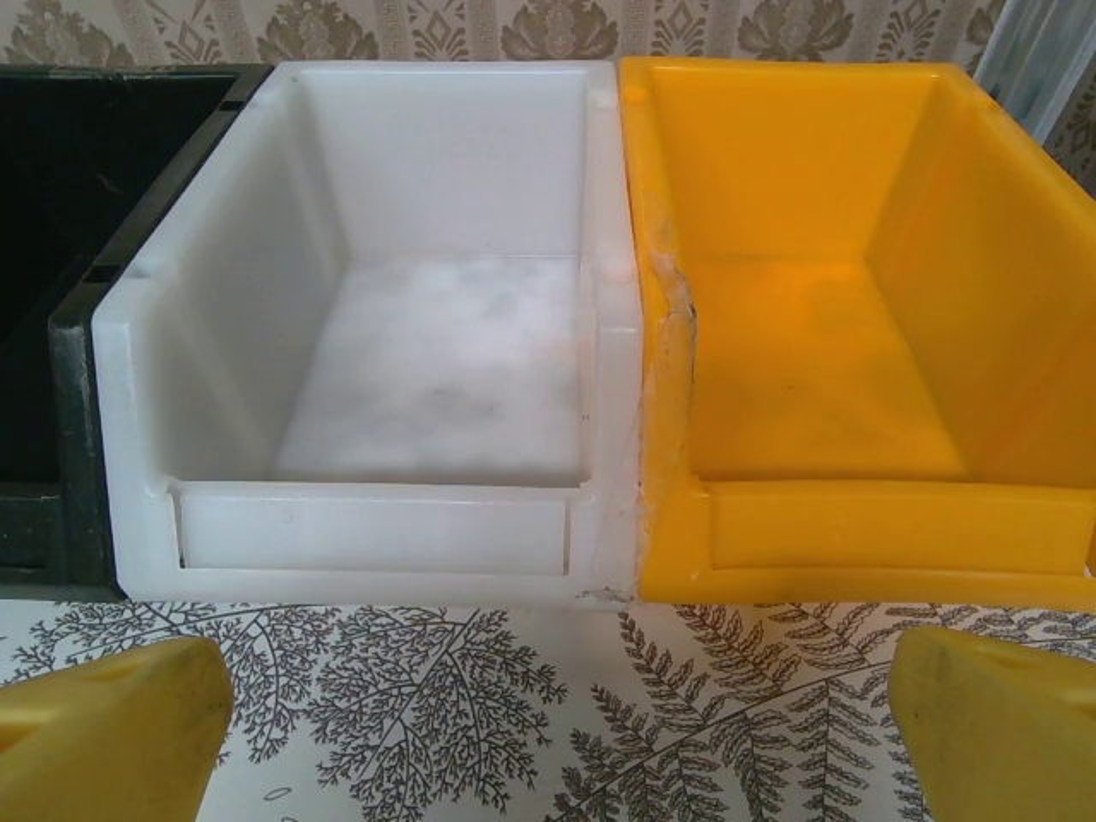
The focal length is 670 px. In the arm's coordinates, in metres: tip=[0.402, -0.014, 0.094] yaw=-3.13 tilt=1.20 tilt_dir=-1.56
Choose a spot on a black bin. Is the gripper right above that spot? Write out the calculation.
Black bin: pixel (86, 343)
Spot straight below the gripper: (566, 808)
Error right in the image ≈ -0.102 m
Error up in the image ≈ 0.074 m
Image right, in the arm's axes = (cos(yaw), sin(yaw)) = (cos(-3.13), sin(-3.13)) = (-1.000, -0.012)
Image up, in the arm's axes = (-sin(yaw), cos(yaw)) = (0.012, -1.000)
Move = error right × image right + error up × image up = -0.102 × (-1.000, -0.012) + 0.074 × (0.012, -1.000) = (0.103, -0.073) m
Goal = tip + move = (0.402, -0.014) + (0.103, -0.073) = (0.505, -0.087) m
Distance to move = √(0.103² + (-0.073)²) = 0.126 m
Lined up (within 0.02 m)? 0.126 ≥ 0.02, so no
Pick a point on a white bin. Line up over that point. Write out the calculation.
White bin: pixel (367, 533)
Spot straight below the gripper: (566, 808)
Error right in the image ≈ -0.043 m
Error up in the image ≈ 0.047 m
Image right, in the arm's axes = (cos(yaw), sin(yaw)) = (cos(-3.13), sin(-3.13)) = (-1.000, -0.012)
Image up, in the arm's axes = (-sin(yaw), cos(yaw)) = (0.012, -1.000)
Move = error right × image right + error up × image up = -0.043 × (-1.000, -0.012) + 0.047 × (0.012, -1.000) = (0.044, -0.046) m
Goal = tip + move = (0.402, -0.014) + (0.044, -0.046) = (0.446, -0.060) m
Distance to move = √(0.044² + (-0.046)²) = 0.064 m
Lined up before moving (within 0.02 m)? 0.064 ≥ 0.02, so no
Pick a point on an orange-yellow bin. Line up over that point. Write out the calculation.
Orange-yellow bin: pixel (874, 533)
Spot straight below the gripper: (566, 808)
Error right in the image ≈ 0.072 m
Error up in the image ≈ 0.045 m
Image right, in the arm's axes = (cos(yaw), sin(yaw)) = (cos(-3.13), sin(-3.13)) = (-1.000, -0.012)
Image up, in the arm's axes = (-sin(yaw), cos(yaw)) = (0.012, -1.000)
Move = error right × image right + error up × image up = 0.072 × (-1.000, -0.012) + 0.045 × (0.012, -1.000) = (-0.071, -0.046) m
Goal = tip + move = (0.402, -0.014) + (-0.071, -0.046) = (0.331, -0.060) m
Distance to move = √((-0.071)² + (-0.046)²) = 0.085 m
Lined up before moving (within 0.02 m)? 0.085 ≥ 0.02, so no
